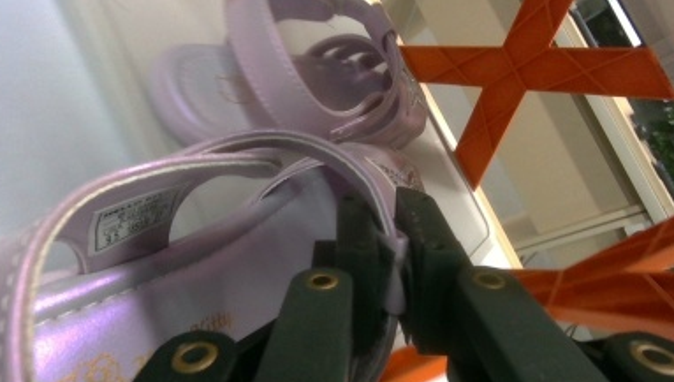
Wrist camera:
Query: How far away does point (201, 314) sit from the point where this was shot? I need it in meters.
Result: 0.13 m
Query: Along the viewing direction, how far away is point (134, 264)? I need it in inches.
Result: 5 in
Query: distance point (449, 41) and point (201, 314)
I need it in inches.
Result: 62 in
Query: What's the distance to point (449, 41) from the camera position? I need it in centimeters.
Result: 149 cm
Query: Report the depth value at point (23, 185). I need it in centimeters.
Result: 12 cm
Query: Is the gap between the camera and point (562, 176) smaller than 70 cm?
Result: no
